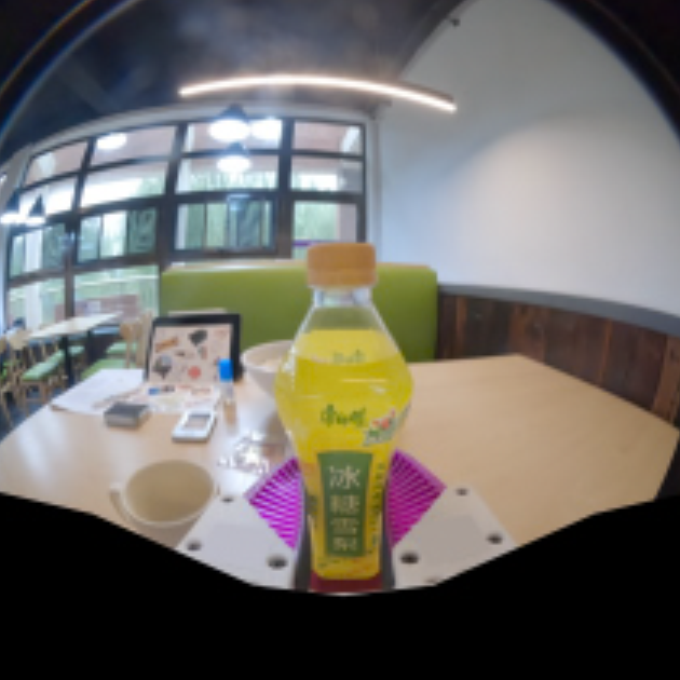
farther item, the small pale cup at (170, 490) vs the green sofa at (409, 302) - the green sofa
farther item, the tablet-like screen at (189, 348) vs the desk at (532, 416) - the tablet-like screen
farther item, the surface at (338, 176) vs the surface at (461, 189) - the surface at (338, 176)
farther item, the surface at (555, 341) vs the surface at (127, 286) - the surface at (127, 286)
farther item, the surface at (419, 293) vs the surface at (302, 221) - the surface at (302, 221)
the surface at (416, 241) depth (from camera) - 2.19 metres
